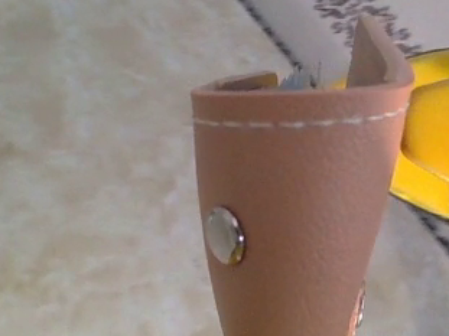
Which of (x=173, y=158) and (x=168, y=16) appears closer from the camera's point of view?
(x=173, y=158)

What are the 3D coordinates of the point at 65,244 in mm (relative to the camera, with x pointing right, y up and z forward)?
(-94, -46, 349)

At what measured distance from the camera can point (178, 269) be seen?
391 mm

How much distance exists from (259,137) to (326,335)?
25mm

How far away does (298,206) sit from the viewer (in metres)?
0.060

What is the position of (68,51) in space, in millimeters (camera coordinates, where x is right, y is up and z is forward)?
(-118, 89, 445)

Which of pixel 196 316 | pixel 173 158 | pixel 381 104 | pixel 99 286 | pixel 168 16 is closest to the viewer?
pixel 381 104

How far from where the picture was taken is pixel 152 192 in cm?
41.6

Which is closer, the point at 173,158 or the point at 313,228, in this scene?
the point at 313,228

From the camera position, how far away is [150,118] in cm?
46.0

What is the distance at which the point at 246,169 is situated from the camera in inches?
2.39

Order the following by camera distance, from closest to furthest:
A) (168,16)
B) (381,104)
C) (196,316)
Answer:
(381,104) < (196,316) < (168,16)

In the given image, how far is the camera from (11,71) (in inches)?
15.72

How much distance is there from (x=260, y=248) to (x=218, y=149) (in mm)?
12

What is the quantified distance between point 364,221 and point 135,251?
325 millimetres

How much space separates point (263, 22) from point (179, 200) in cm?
38.3

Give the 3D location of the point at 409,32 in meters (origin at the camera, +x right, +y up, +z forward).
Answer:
(0.219, 0.161, 0.657)

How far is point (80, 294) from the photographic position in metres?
0.336

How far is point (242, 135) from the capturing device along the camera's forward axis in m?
0.060

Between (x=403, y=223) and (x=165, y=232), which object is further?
(x=403, y=223)

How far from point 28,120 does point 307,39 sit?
43.3 cm

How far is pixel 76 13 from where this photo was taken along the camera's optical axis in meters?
0.475
